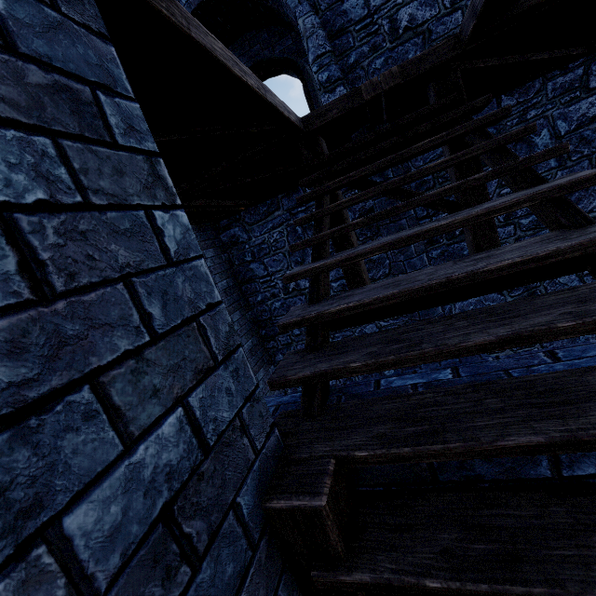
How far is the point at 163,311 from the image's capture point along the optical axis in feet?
2.90

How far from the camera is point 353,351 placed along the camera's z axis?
1.48m

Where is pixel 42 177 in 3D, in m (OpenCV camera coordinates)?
(-0.58, -0.27, 0.67)

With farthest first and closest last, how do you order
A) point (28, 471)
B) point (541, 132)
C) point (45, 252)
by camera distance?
point (541, 132), point (45, 252), point (28, 471)

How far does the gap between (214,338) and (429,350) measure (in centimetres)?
87

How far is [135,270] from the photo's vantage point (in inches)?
32.8

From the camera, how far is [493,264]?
138 centimetres

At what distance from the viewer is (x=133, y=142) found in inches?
37.8

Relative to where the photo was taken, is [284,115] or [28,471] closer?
[28,471]

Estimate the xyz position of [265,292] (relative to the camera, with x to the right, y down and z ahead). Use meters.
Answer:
(-0.76, -0.12, 7.09)

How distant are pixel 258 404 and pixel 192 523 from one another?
46 cm

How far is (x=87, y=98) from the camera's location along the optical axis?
0.84m

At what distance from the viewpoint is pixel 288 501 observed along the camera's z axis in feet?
3.28

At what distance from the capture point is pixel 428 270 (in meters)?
1.70

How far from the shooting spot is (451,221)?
66.0 inches

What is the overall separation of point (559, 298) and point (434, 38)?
18.6 feet

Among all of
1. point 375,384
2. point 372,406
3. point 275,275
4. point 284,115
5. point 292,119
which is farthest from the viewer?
point 275,275

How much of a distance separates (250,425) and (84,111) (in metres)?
1.11

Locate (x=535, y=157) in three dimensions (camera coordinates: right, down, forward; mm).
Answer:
(1393, -824, 1752)

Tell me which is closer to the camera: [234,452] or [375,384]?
[234,452]

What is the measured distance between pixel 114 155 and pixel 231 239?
20.5 ft

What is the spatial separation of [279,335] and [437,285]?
604 cm
